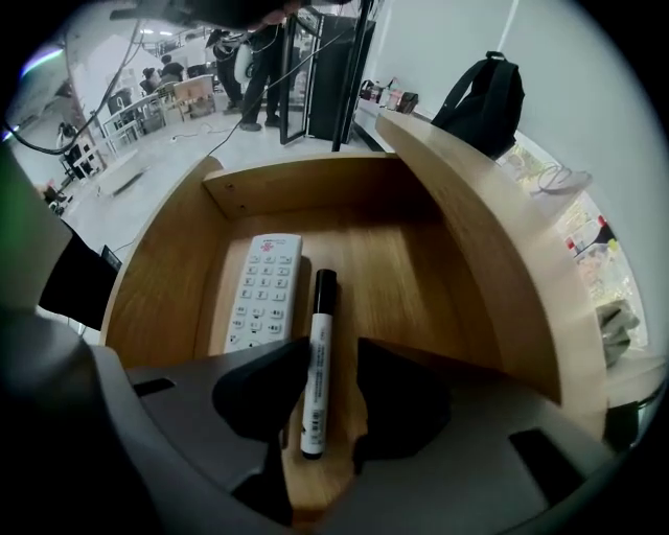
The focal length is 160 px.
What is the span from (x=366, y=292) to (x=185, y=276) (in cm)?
17.3

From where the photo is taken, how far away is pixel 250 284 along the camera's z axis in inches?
4.79

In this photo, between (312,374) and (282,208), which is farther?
(282,208)

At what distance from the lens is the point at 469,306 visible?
5.17 inches

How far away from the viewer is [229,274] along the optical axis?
0.500 feet

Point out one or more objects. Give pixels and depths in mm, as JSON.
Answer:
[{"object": "open wooden drawer", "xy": [304, 184], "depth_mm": 163}, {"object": "black cap", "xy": [325, 293], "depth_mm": 122}, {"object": "white remote", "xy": [266, 288], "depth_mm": 121}]

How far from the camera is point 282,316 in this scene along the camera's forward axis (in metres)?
0.11

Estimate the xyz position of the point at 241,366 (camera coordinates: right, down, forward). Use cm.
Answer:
(-3.9, 4.6, 5.6)

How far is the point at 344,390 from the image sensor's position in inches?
4.07

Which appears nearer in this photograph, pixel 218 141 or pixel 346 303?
pixel 346 303

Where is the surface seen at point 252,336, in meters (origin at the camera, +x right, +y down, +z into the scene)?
(-0.058, 0.055, 0.103)

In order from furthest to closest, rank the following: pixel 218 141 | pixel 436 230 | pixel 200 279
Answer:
pixel 218 141
pixel 436 230
pixel 200 279

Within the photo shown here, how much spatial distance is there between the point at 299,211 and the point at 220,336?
16.3 cm

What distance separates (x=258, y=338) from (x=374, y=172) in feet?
0.63

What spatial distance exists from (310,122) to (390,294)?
1.61m

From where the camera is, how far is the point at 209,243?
0.507 feet

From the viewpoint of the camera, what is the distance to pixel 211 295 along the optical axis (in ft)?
0.46

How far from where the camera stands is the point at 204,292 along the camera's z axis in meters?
0.14
